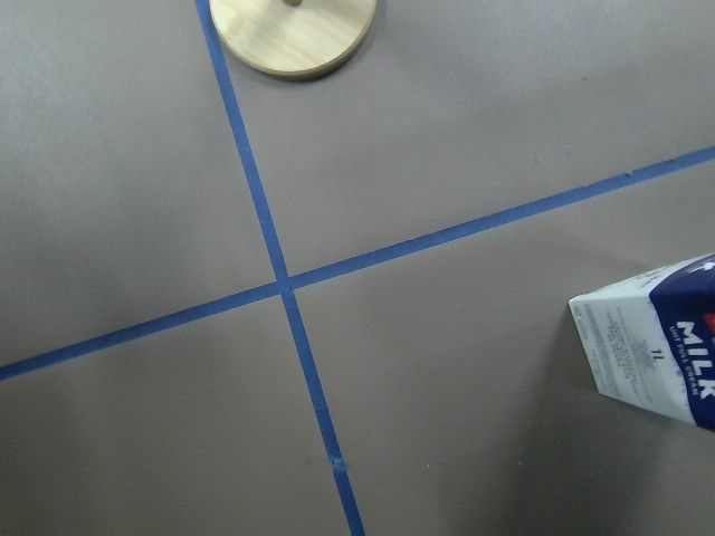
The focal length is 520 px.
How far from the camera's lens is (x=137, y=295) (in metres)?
0.386

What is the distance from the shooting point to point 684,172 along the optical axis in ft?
1.238

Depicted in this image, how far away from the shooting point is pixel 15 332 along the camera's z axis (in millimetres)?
387

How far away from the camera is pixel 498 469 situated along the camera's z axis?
368 mm

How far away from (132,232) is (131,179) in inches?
1.60

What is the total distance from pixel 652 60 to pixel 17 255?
0.497 metres

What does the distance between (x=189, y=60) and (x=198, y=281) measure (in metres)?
0.169

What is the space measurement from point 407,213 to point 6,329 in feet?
1.023

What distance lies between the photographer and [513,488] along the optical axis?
367 mm

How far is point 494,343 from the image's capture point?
0.374m

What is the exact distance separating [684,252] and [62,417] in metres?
0.468

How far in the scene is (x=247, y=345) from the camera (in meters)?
0.380

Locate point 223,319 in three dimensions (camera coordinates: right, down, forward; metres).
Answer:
(-0.099, 0.036, 0.382)

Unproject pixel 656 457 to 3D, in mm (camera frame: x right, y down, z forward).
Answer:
(210, 131, 364)

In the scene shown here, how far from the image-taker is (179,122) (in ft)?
1.288

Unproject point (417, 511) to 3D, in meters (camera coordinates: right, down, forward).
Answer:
(0.042, 0.171, 0.368)

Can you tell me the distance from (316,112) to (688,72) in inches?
10.90

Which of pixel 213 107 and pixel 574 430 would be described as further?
pixel 213 107

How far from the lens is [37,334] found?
386 mm
